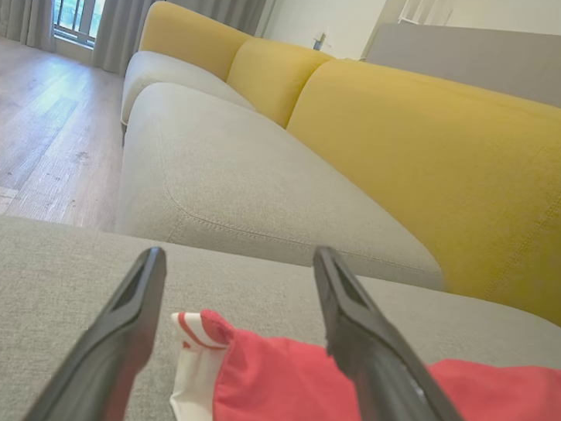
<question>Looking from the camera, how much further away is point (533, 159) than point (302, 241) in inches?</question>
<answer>5.5 inches.</answer>
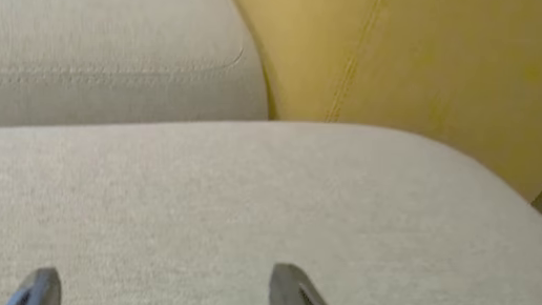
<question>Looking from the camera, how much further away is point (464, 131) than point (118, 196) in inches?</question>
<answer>10.3 inches.</answer>
